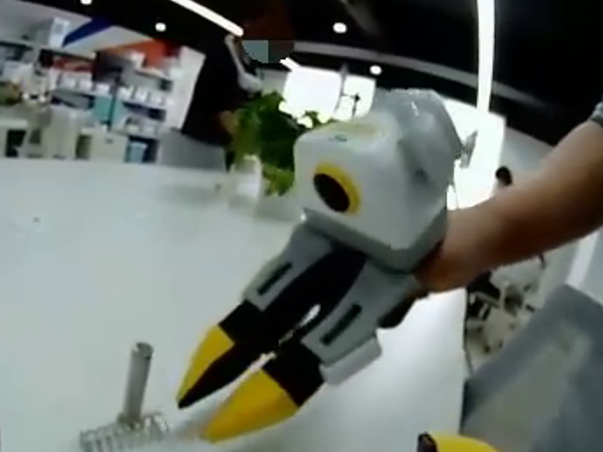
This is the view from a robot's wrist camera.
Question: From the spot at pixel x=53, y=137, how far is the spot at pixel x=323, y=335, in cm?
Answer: 286.2 cm

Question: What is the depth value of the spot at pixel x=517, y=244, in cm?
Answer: 23.3 cm

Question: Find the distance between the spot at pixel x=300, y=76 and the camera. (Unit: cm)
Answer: 534.2 cm

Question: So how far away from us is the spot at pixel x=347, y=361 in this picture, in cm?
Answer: 16.8 cm

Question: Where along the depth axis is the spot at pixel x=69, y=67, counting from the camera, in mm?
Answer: 3917 mm

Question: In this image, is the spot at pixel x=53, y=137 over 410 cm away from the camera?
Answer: No

